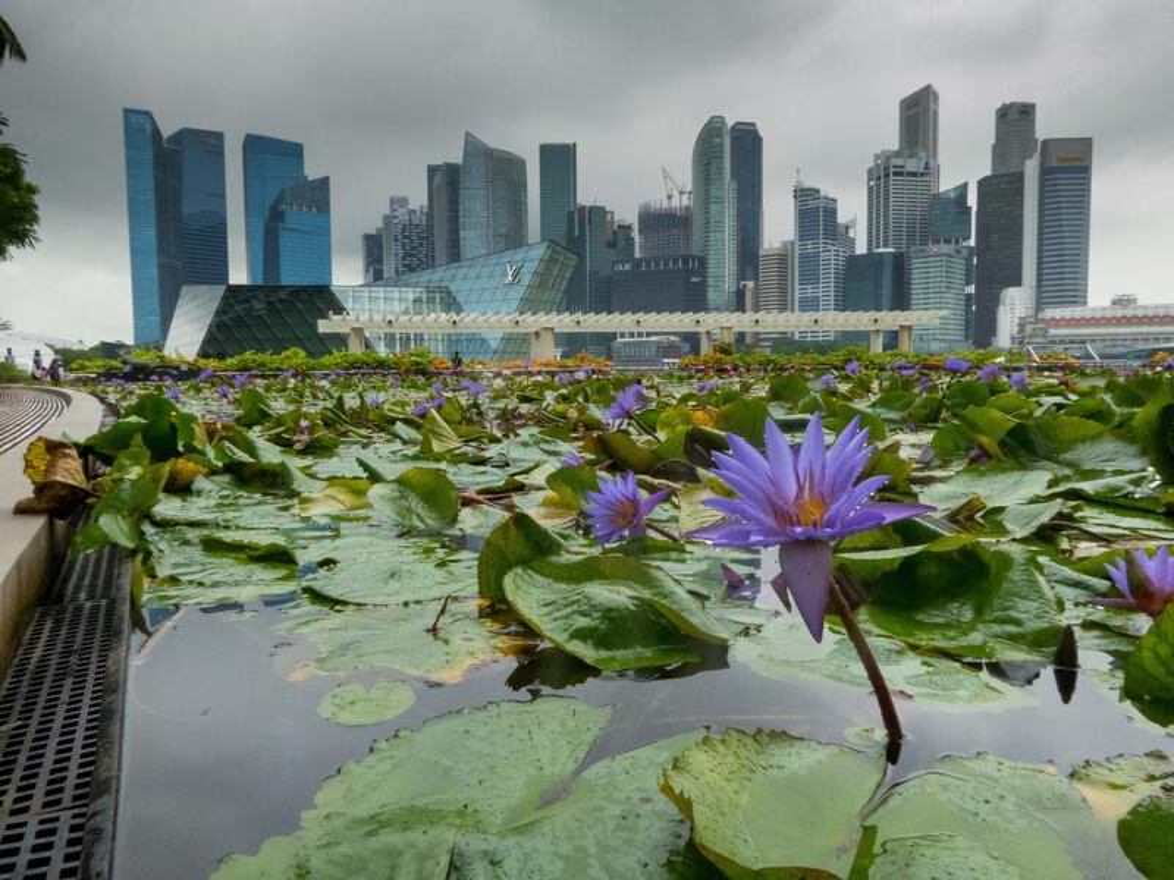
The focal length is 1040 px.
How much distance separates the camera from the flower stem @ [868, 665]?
0.583 m
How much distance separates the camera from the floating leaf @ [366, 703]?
0.714 m
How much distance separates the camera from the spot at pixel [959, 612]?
0.799 m
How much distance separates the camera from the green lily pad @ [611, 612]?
0.776 m
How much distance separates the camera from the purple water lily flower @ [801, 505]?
0.592 m
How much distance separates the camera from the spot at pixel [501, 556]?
0.879 m
